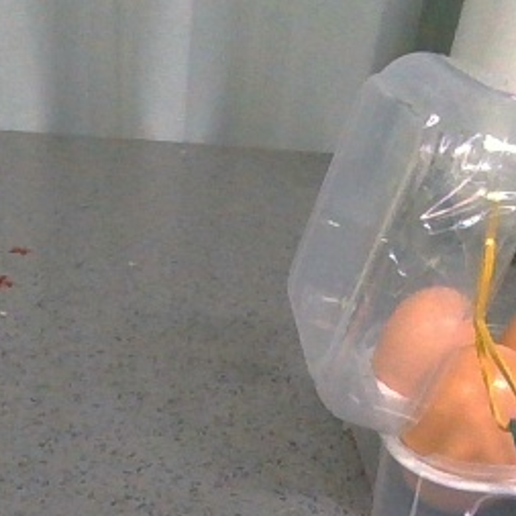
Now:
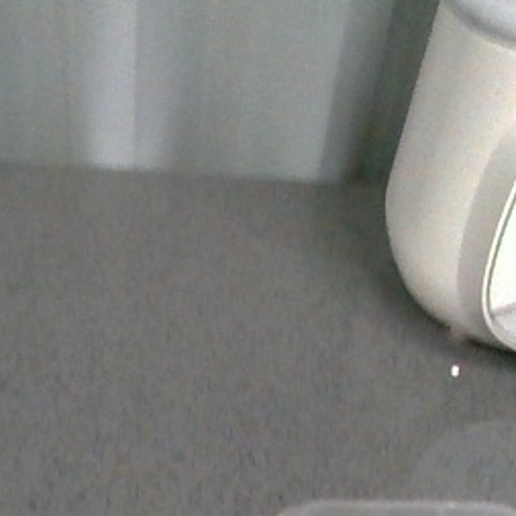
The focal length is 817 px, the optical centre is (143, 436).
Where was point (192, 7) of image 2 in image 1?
out of view
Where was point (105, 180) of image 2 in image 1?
[157, 152]
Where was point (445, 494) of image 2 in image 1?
hidden
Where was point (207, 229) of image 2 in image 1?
[257, 183]
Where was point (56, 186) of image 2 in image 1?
[112, 155]
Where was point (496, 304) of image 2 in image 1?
out of view
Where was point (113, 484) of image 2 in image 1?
[192, 331]
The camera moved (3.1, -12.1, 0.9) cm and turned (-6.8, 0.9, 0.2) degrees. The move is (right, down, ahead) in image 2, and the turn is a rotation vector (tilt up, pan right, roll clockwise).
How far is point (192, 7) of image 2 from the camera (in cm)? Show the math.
In image 1: out of view, so can't triangulate
Estimated depth ~ 61.2 cm
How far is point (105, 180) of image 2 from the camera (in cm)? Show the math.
In image 1: (157, 152)
Lens distortion: small
Without the rotation = (157, 152) rotated by (6.8, -0.9, -0.2) degrees = (143, 38)
Shift in y = 38 - 180 = -142 px
Pixels from centre = 38 - 436 = -398 px
Depth = (focal length * move down - pixels from centre * move ahead) / shift = (817 * (-12.1) - (-398) * 0.9) / (-142) = (-9885.7 - (-358.2)) / (-142) = -9527.5 / (-142) = 67.1 cm
